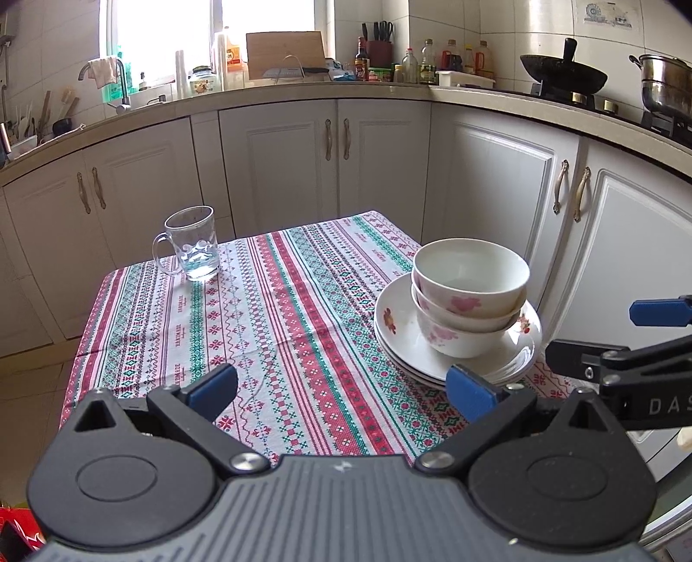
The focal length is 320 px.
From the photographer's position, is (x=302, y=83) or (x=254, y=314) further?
(x=302, y=83)

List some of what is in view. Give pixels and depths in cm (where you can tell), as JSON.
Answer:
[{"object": "glass mug", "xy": [190, 249]}, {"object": "steel pot", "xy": [666, 87]}, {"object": "wok", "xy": [562, 74], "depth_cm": 62.0}]

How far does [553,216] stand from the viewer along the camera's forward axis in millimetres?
701

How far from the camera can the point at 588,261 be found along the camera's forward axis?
635 mm

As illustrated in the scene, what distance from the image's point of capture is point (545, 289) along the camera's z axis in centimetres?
80.1

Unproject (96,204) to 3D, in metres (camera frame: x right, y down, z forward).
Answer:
(-0.793, -0.286, 0.783)

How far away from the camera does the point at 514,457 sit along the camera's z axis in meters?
0.054

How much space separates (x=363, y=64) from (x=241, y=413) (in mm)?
1470

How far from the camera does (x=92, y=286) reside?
90.9cm

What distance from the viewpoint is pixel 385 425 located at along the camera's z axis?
0.885 ft

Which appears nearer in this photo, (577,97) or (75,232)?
(577,97)

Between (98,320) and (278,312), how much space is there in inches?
11.59

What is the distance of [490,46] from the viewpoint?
109.9cm

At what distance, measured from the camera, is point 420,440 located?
0.832ft

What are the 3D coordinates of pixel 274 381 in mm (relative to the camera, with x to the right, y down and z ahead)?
(-71, 89, 316)

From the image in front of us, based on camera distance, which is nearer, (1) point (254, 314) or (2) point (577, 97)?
(1) point (254, 314)

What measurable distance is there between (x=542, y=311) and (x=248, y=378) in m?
0.857

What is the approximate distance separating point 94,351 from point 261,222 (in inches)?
31.45
